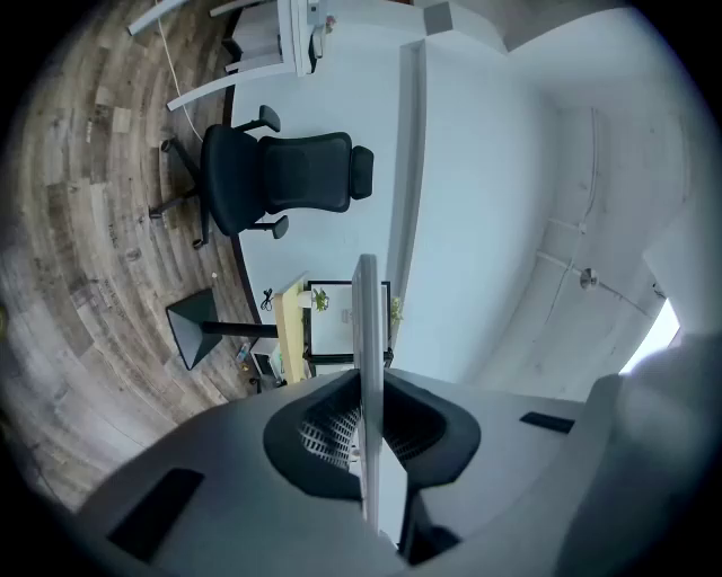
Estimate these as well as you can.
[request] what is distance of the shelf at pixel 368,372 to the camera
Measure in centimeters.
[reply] 8.4
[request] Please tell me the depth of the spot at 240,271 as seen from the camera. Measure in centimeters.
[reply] 124.9
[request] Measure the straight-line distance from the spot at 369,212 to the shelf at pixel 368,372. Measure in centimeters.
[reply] 123.5
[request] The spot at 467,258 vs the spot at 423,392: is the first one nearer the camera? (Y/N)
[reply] N
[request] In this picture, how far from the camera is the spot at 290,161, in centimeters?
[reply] 79.4
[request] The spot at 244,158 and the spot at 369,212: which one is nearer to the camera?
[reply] spot at 244,158
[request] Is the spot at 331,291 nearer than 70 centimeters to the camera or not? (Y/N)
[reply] N
